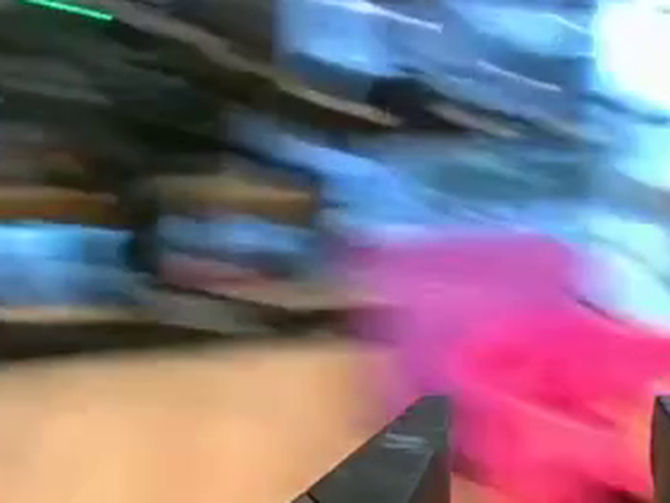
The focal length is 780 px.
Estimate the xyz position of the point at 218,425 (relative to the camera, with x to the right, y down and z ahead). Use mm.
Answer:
(-93, 144, 667)

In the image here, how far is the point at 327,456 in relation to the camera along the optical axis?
0.59m

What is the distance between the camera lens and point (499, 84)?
2.94 meters

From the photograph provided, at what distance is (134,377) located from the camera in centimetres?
80.2

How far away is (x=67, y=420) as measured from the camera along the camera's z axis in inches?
27.34

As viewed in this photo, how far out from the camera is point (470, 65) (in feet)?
9.60

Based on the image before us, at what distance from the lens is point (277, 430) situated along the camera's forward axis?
2.122 feet

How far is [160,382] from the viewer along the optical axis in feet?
2.56

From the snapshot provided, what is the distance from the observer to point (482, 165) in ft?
9.56

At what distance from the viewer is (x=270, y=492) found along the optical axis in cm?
54.0
